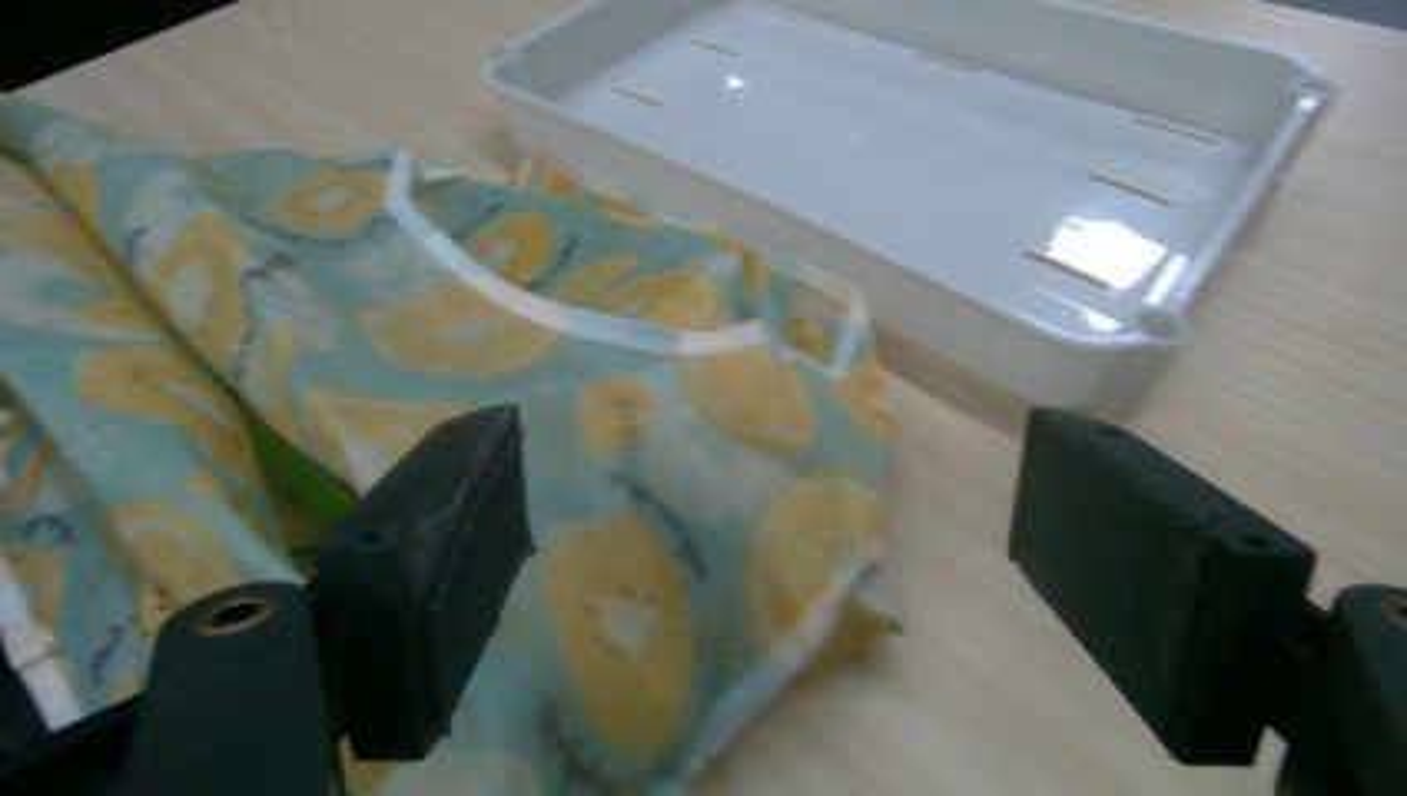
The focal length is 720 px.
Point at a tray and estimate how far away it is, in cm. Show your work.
Location: (1013, 157)
Edges: (487, 72), (1228, 243)
Apparent size = sqrt((1228 - 487)**2 + (243 - 72)**2) = 760 px
True size ~ 31.5 cm
Depth = focal length * true size / apparent size = 720 * 31.5 / 760 = 29.8 cm
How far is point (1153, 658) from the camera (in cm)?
7.3
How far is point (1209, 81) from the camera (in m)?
0.319
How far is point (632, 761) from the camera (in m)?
0.156
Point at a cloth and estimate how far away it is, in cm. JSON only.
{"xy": [333, 300], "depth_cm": 20.2}
